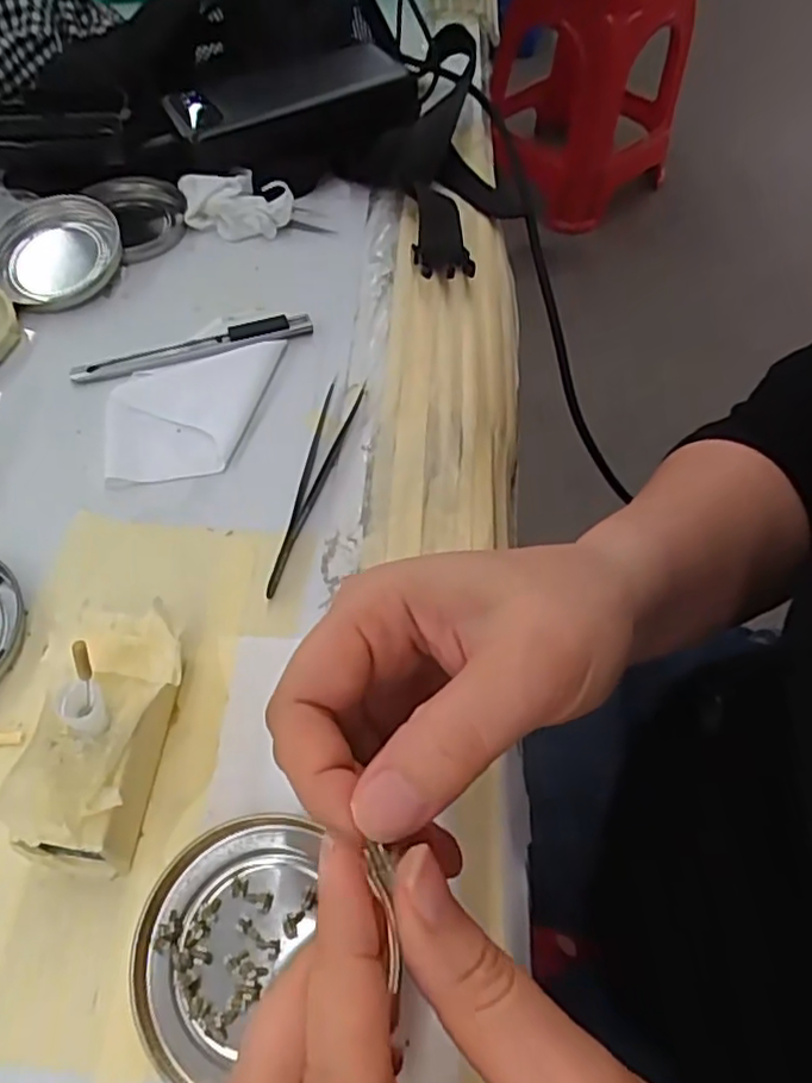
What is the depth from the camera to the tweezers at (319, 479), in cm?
32.5
